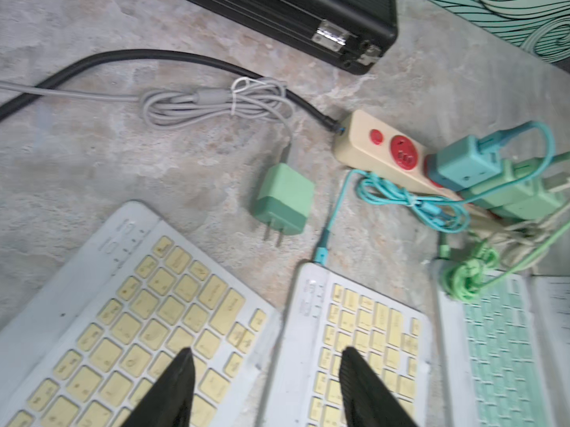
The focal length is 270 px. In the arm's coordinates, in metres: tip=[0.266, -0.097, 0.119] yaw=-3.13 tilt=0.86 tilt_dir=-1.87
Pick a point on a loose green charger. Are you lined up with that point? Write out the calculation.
Loose green charger: at (283, 198)
Going straight down, the gripper lands at: (217, 329)
Gap right in the picture: about 0.043 m
Gap up in the picture: about 0.092 m
Picture right, in the arm's axes = (cos(yaw), sin(yaw)) = (cos(-3.13), sin(-3.13)) = (-1.000, -0.012)
Picture up, in the arm's axes = (-sin(yaw), cos(yaw)) = (0.012, -1.000)
Move = gap right * picture right + gap up * picture up = 0.043 * (-1.000, -0.012) + 0.092 * (0.012, -1.000) = (-0.042, -0.093) m
Goal = tip + move = (0.266, -0.097) + (-0.042, -0.093) = (0.224, -0.190) m
Distance to move = sqrt((-0.042)^2 + (-0.093)^2) = 0.102 m
Lined up (within 0.02 m)? 0.102 >= 0.02, so no
